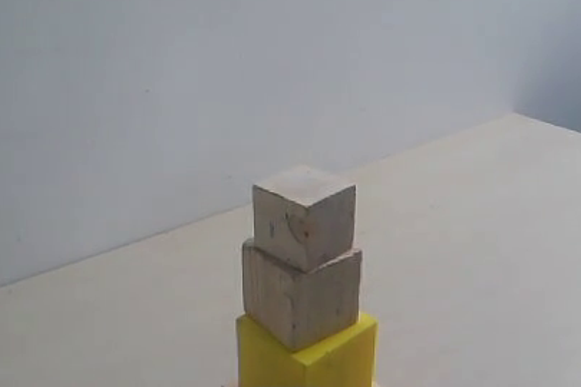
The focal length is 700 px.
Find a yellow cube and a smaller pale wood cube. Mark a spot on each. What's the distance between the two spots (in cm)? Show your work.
Yellow cube: at (336, 366), depth: about 40.2 cm
Smaller pale wood cube: at (304, 208), depth: about 35.1 cm
Offset across the image: about 8.9 cm
Depth offset = 40.2 - 35.1 = 5.1 cm
Straight-line distance = sqrt(offset across the image^2 + depth offset^2) = sqrt(8.9^2 + 5.1^2) = 10.3 cm
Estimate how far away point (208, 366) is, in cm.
59.8
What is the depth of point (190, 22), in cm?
71.5
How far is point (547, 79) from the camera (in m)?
1.155
